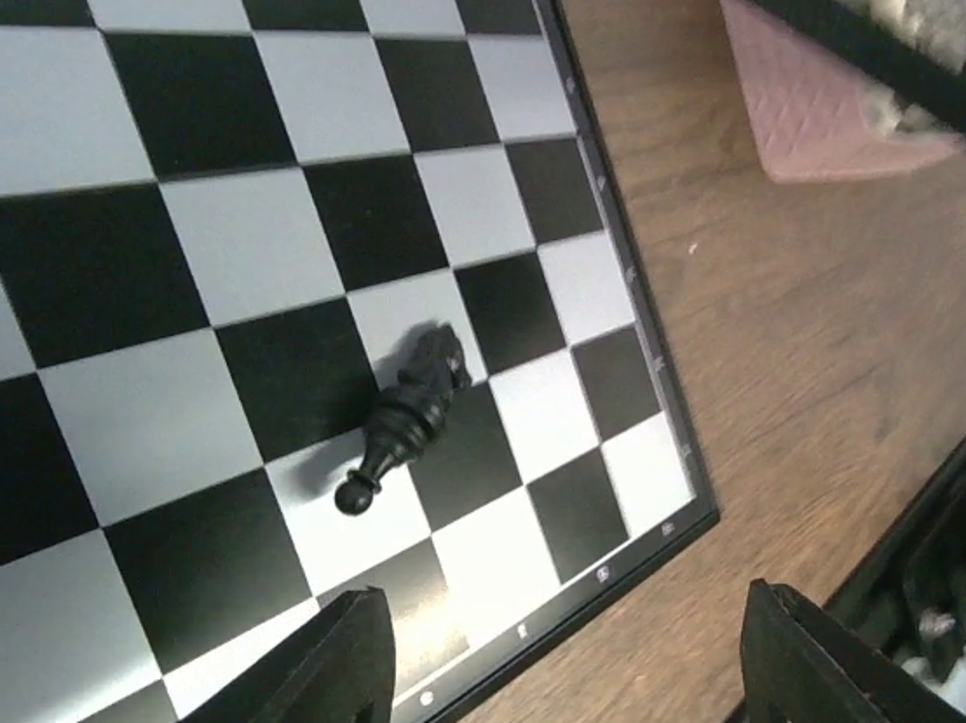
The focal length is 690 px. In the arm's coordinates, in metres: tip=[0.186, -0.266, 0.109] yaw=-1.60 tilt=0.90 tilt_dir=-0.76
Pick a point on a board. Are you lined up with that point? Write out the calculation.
Board: pixel (281, 162)
Going straight down, the gripper lands at: (340, 581)
Offset right in the picture ~ -0.021 m
Offset up in the picture ~ 0.096 m
Picture right, in the arm's axes = (cos(yaw), sin(yaw)) = (cos(-1.60), sin(-1.60)) = (-0.029, -1.000)
Picture up, in the arm's axes = (-sin(yaw), cos(yaw)) = (1.000, -0.029)
Move = offset right * picture right + offset up * picture up = -0.021 * (-0.029, -1.000) + 0.096 * (1.000, -0.029) = (0.097, 0.018) m
Goal = tip + move = (0.186, -0.266) + (0.097, 0.018) = (0.283, -0.248) m
Length of the move = sqrt(0.097**2 + 0.018**2) = 0.099 m
Lined up (within 0.02 m)? 0.099 >= 0.02, so no
